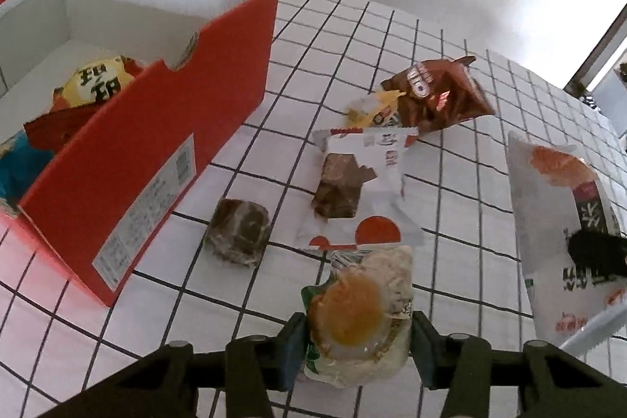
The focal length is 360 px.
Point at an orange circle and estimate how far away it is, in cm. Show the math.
Pixel: (376, 230)
Edge pixels: (356, 230), (398, 228)
Span in the image = √((398 - 356)² + (230 - 228)²) = 42 px
Physical span ≈ 2.5 cm
Depth = focal length · physical span / span in the image = 360 · 2.5 / 42 = 21.4 cm
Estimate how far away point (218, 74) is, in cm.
18.2
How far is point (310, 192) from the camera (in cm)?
24.3
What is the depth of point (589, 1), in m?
0.774
